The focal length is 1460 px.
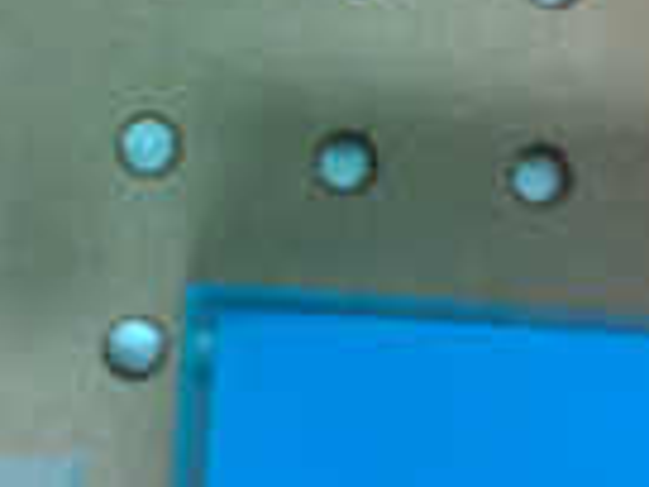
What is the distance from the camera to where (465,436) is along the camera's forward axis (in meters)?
0.160

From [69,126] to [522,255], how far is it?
0.197 ft

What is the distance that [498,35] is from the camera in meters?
0.190

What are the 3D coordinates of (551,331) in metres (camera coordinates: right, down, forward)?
(0.024, 0.009, 0.161)

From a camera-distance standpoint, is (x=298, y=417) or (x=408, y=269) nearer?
(x=298, y=417)

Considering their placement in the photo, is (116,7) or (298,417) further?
(116,7)

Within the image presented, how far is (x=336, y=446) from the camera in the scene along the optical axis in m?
0.157

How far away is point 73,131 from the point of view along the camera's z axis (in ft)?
0.587

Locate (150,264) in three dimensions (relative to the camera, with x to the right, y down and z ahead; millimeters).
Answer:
(-22, 3, 182)

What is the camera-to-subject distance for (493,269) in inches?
7.53

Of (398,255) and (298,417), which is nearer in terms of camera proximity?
(298,417)

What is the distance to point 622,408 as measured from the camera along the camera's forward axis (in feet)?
0.535

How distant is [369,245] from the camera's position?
7.39 inches

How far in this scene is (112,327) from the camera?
182 mm

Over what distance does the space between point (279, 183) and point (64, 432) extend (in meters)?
0.041

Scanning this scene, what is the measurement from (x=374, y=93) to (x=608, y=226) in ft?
0.114

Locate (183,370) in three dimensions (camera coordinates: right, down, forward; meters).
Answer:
(-0.017, 0.015, 0.179)

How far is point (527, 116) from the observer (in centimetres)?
19.1

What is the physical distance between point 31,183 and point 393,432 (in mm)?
55
